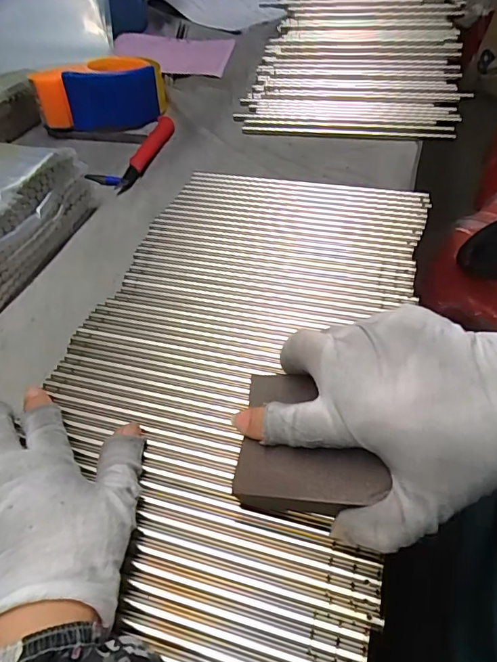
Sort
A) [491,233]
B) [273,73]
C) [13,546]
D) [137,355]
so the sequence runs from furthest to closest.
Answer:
[491,233], [273,73], [137,355], [13,546]

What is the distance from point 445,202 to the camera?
1476mm

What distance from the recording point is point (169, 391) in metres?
0.296

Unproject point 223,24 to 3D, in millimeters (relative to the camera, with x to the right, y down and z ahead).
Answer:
(-42, -503, 739)

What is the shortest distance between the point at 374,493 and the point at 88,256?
0.314 meters

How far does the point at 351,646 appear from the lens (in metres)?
0.201

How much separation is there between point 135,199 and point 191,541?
0.328m

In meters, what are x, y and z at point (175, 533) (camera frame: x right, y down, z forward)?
(-0.039, 0.107, 0.238)

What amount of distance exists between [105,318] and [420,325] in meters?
0.230

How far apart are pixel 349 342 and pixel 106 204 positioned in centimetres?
32.4

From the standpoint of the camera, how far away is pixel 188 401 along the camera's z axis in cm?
29.0

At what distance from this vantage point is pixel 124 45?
649mm

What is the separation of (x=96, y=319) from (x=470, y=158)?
1.409 m

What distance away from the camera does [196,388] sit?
29.5cm

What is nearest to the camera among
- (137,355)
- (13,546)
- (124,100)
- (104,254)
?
(13,546)

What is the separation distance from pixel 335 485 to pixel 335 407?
0.128 feet

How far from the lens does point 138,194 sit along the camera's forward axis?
448mm

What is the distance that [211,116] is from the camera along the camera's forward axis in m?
0.535

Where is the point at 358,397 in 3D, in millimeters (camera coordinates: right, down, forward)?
(50, 30, 203)

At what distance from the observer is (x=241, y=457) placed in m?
0.234

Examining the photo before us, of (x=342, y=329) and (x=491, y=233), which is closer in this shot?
(x=342, y=329)

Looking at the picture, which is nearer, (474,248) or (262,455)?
(262,455)

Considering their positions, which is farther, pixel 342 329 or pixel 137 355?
pixel 137 355
